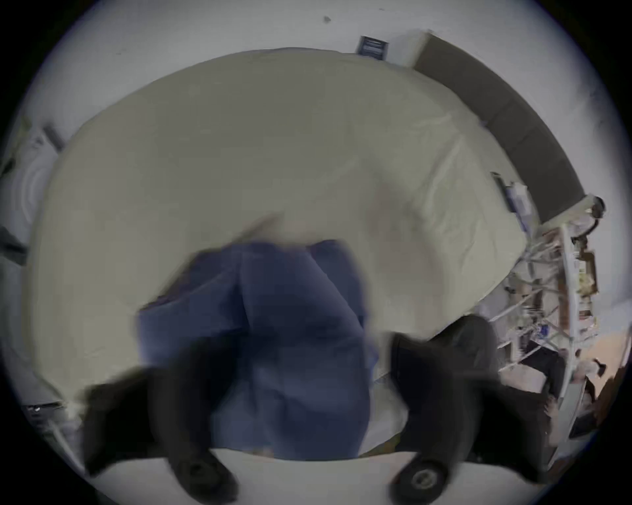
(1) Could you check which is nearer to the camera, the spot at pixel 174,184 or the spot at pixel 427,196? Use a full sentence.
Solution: Looking at the spot at pixel 174,184 and the spot at pixel 427,196, the camera sits closer to the spot at pixel 174,184.
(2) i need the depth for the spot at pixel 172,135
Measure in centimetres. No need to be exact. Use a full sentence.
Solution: The camera is separated from the spot at pixel 172,135 by 21cm.
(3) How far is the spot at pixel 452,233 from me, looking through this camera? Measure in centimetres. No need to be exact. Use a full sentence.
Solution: The camera's distance to the spot at pixel 452,233 comes out to 24cm.
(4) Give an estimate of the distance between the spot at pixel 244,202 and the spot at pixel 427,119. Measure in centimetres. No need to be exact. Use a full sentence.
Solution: Going straight from the spot at pixel 244,202 to the spot at pixel 427,119 covers 47cm.
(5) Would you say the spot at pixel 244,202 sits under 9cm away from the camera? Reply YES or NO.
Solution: NO.
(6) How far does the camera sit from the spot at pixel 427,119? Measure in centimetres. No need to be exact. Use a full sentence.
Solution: The spot at pixel 427,119 sits 33cm from the camera.
